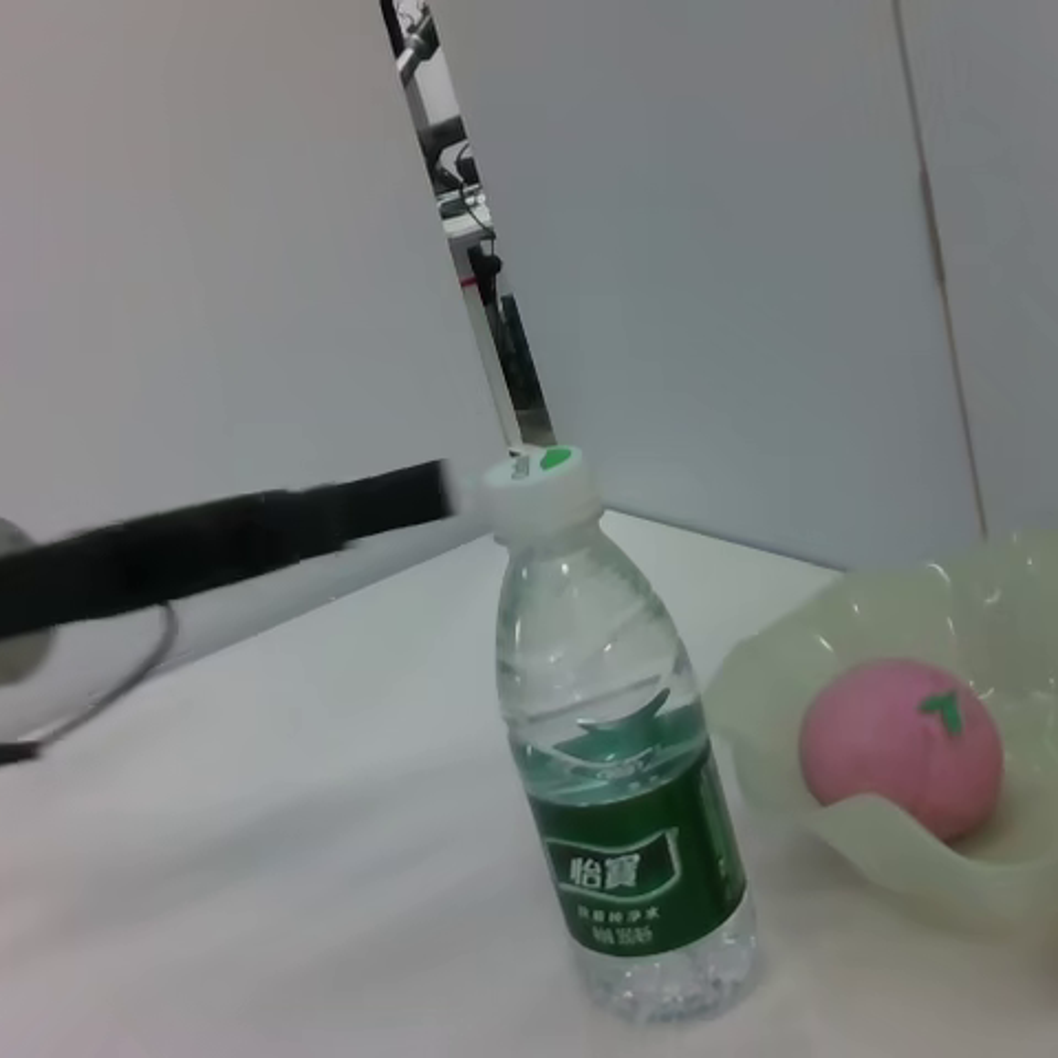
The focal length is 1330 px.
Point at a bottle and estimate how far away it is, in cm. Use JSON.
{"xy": [618, 812], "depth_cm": 39.2}
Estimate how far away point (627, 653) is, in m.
0.39
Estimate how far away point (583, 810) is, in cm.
39.4
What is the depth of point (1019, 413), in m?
0.56
